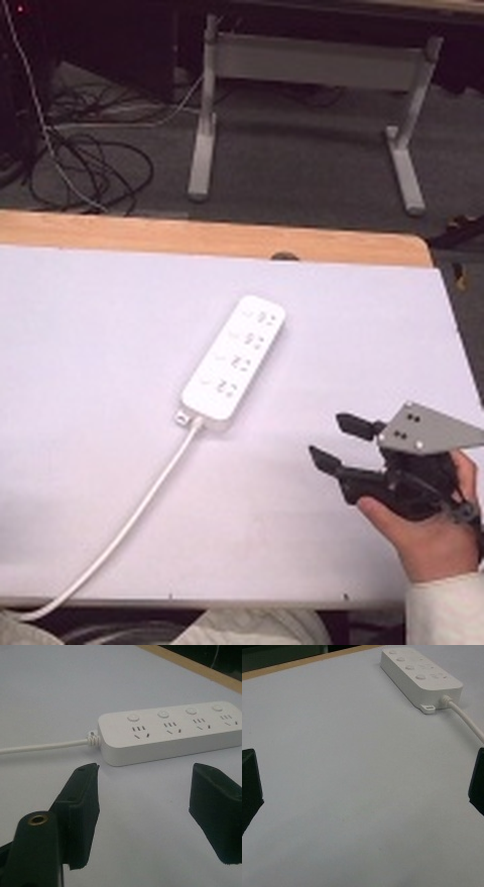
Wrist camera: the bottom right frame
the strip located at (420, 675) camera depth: 347 mm
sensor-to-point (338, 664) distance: 471 mm
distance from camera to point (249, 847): 168 mm
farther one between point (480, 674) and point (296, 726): Point (480, 674)
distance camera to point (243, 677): 447 mm
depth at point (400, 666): 379 mm
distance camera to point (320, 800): 204 mm
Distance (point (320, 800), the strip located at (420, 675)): 260 mm
